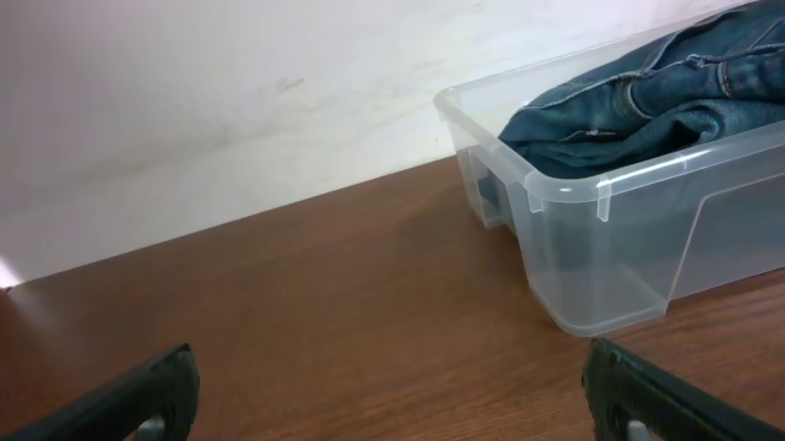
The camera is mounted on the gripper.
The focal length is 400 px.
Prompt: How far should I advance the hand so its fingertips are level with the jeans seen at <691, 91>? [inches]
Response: That'd be 6.3 in.

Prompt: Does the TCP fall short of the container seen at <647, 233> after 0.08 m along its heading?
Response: yes

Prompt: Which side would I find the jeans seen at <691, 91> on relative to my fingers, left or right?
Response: Hmm, right.

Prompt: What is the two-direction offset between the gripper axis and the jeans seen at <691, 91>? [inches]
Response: Move the gripper 6.6 in right and 1.6 in up.

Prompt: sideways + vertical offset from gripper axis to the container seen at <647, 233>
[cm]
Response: It's 15.3 cm right and 3.9 cm down.

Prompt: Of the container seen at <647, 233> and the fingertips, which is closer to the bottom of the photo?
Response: The fingertips are closer to the bottom edge than the container seen at <647, 233>.

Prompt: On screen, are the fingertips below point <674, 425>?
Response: No.

